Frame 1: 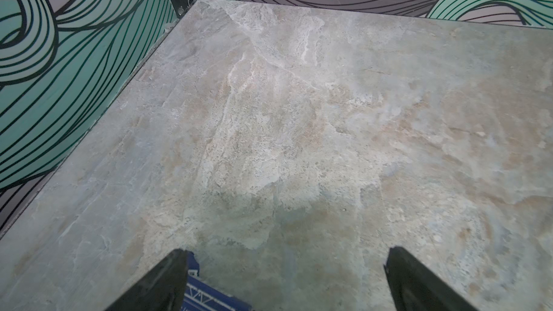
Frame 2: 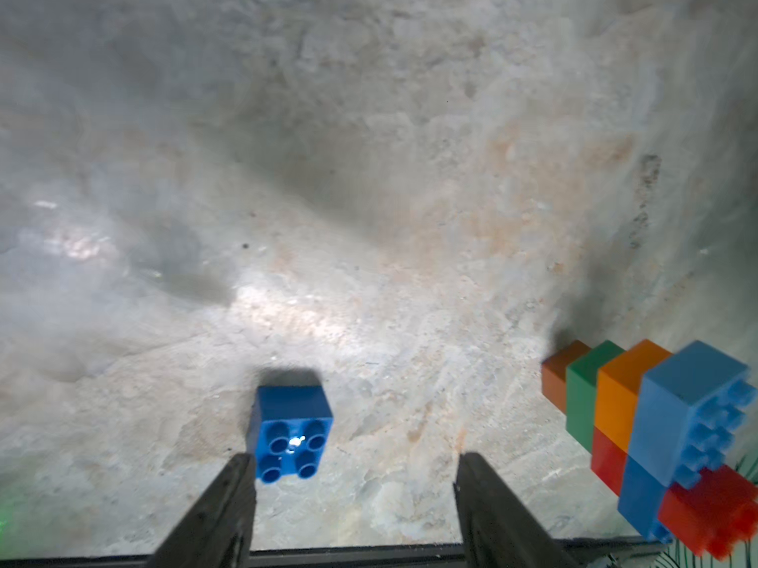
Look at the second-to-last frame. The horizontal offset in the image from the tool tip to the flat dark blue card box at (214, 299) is forty-four millimetres left.
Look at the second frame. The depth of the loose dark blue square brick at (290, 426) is one hundred thirty-nine millimetres.
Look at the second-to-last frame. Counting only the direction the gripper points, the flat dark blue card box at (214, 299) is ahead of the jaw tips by six millimetres.
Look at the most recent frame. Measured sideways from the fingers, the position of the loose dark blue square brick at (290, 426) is twenty-seven millimetres left.
